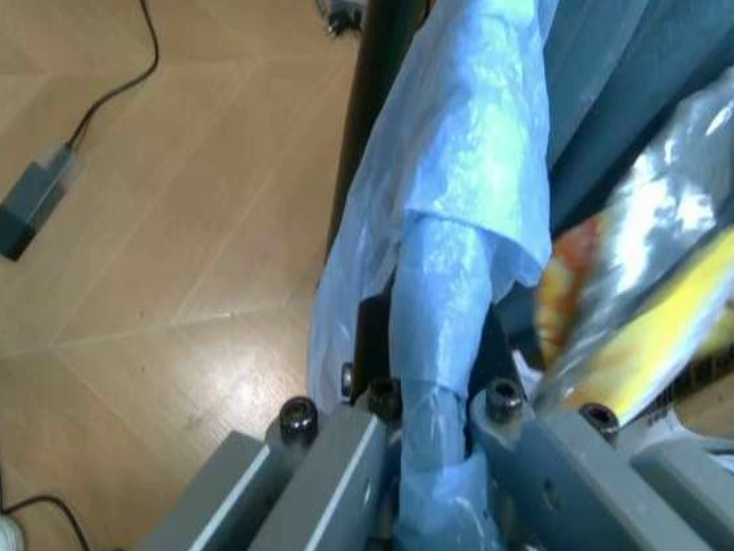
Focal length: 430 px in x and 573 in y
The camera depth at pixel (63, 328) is 712 mm.
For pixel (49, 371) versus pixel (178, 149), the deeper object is pixel (178, 149).
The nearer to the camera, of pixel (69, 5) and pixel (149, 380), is pixel (149, 380).
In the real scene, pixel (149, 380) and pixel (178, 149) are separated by 317 mm, point to point.
